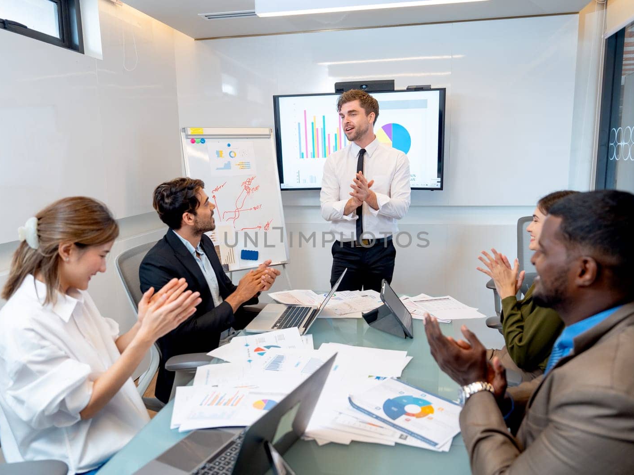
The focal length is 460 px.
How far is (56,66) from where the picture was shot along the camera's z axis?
254 cm

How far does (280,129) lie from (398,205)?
1.32 meters

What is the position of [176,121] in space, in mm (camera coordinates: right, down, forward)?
(-1192, -986, 3940)

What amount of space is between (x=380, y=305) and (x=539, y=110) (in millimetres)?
2333

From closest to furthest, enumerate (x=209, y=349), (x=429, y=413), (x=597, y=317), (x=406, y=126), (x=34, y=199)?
(x=597, y=317) < (x=429, y=413) < (x=209, y=349) < (x=34, y=199) < (x=406, y=126)

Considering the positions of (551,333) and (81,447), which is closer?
(81,447)

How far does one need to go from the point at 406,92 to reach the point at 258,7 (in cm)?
137

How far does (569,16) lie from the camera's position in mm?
3307

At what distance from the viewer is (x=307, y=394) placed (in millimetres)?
985

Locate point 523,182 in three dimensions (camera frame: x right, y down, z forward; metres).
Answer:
(1.60, -0.43, 3.57)

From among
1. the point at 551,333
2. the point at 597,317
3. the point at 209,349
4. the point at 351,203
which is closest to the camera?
the point at 597,317

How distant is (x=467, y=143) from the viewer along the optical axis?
11.8 ft

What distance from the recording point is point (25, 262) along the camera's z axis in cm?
131

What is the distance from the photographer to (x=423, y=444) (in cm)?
108

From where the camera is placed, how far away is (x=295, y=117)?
3699mm

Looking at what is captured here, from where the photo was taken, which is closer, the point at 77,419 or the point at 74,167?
the point at 77,419

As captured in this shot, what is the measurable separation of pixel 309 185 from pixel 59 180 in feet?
6.03

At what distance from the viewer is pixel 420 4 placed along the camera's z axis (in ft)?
8.66

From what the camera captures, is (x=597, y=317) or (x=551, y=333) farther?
(x=551, y=333)

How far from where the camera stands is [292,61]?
3738 millimetres

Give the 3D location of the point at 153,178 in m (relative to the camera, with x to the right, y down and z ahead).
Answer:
(-1.24, -0.45, 3.55)

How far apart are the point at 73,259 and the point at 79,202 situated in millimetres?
165

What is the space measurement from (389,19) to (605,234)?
9.92ft
